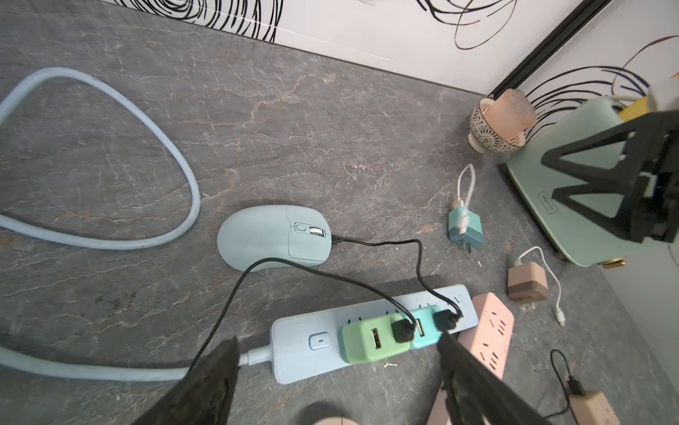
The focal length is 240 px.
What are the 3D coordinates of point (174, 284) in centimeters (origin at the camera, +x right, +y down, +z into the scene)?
(-13.9, 5.6, 20.3)

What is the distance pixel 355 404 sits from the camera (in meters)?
0.217

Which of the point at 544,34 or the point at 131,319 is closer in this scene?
the point at 131,319

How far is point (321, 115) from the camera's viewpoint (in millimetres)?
362

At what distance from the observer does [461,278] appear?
1.079 ft

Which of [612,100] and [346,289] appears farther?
[612,100]

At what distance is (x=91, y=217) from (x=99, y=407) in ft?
0.440

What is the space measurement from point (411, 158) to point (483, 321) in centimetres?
24.2

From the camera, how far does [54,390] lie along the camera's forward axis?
154mm

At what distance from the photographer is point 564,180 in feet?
1.315

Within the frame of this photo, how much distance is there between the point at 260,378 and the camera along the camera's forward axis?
0.652 ft

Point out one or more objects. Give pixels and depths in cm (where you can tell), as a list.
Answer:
- pale blue oval wireless mouse (270, 237): 21.6 cm
- turquoise cube charger (422, 331): 19.0 cm
- thin black cable (419, 258)
- light green cube charger (367, 340): 17.1 cm

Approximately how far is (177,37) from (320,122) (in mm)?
215

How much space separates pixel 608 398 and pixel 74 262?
64.2cm

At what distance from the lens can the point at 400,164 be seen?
382 millimetres

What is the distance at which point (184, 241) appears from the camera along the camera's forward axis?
8.67 inches

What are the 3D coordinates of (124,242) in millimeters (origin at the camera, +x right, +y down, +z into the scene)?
(-175, 22, 196)

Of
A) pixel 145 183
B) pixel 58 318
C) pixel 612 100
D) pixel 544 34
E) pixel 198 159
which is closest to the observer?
pixel 58 318
